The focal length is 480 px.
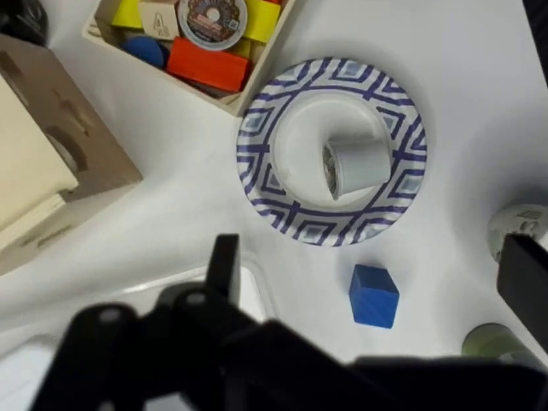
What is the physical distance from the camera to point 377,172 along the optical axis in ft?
1.240

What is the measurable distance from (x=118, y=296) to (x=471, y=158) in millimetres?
340

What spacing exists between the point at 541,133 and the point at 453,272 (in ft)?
0.461

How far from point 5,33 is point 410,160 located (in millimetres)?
332

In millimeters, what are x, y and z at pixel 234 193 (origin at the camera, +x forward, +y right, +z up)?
(429, -35, 11)

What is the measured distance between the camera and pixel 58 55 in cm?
41.7

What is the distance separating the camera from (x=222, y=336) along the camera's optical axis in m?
0.097

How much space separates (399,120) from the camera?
37.9cm

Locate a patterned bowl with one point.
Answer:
(332, 222)

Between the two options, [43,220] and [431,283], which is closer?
[43,220]

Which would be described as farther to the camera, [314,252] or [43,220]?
[314,252]

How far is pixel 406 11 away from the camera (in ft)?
1.299

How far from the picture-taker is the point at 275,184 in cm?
41.3

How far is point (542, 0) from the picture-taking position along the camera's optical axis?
1086mm

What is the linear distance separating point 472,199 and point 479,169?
27 mm

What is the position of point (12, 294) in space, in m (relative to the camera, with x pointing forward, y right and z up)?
(0.456, -0.245, -0.084)

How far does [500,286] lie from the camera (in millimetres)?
160

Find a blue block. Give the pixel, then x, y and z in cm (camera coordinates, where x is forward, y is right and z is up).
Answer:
[374,296], at (37.6, 7.8, -7.1)
